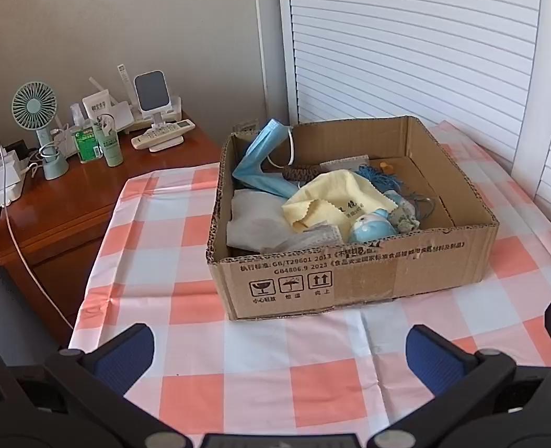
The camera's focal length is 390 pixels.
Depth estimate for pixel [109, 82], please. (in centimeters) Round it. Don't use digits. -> eighty-seven centimetres
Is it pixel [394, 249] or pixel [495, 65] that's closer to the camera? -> pixel [394, 249]
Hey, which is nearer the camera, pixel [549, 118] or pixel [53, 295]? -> pixel [549, 118]
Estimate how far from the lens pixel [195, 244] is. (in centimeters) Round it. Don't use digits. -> forty-three centimetres
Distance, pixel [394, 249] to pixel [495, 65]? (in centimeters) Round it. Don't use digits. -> forty centimetres
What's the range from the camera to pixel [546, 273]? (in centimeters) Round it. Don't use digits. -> thirty-four centimetres
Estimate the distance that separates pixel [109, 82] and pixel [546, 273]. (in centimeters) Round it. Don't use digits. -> ninety-seven centimetres
